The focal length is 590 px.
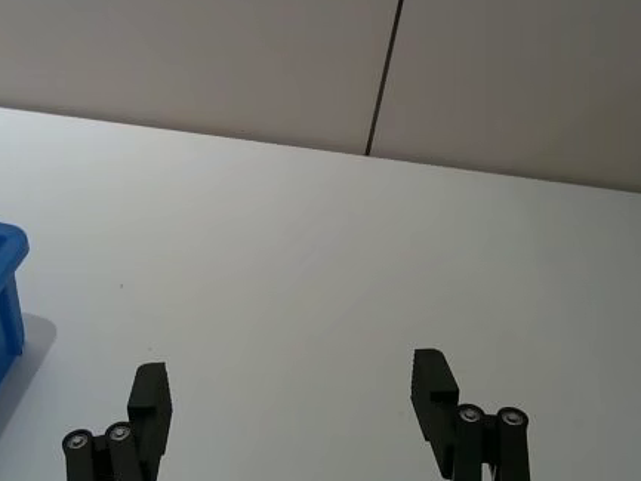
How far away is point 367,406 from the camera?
0.324 meters

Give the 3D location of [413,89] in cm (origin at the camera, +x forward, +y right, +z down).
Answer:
(51.7, 8.1, -13.3)

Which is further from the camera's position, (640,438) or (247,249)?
(247,249)

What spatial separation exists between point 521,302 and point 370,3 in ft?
0.859

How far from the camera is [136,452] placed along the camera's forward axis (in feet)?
0.464

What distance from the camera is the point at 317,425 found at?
0.309m

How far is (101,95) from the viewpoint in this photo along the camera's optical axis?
1.728ft

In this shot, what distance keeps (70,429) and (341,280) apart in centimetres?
19.6

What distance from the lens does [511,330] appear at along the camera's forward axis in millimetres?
389

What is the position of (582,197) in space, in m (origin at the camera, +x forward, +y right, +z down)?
(0.545, 0.236, -0.039)

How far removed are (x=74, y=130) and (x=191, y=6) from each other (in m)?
0.154

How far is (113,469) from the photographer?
5.59 inches

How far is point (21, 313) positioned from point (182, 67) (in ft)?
0.887

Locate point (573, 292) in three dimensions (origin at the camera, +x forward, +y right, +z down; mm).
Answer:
(431, 180, 37)

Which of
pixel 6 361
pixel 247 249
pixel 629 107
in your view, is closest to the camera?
pixel 6 361

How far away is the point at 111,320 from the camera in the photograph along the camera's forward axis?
342 millimetres

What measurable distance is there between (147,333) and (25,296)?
8.1 centimetres

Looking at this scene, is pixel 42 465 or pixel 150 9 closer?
pixel 42 465

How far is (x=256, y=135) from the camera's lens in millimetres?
549

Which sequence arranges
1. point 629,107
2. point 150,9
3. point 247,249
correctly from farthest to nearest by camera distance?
point 629,107, point 150,9, point 247,249

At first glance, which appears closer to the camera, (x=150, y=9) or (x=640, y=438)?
(x=640, y=438)

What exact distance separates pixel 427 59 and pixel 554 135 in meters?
0.139

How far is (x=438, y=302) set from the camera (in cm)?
40.1
